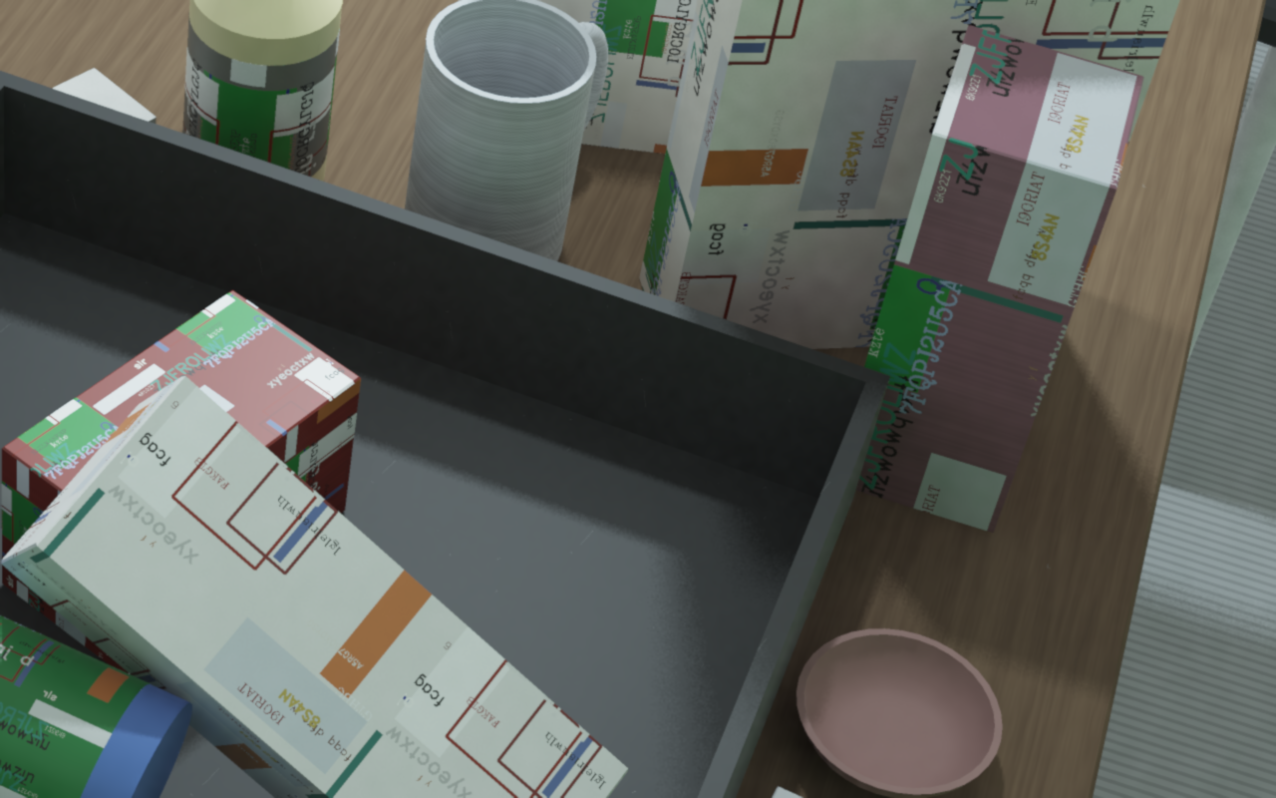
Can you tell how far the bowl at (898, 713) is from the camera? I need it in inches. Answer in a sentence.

That's 44.5 inches.

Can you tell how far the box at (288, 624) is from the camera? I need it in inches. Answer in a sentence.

That's 37.0 inches.

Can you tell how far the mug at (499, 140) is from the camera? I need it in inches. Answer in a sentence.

That's 47.7 inches.

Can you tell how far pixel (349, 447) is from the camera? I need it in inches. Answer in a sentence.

That's 44.7 inches.

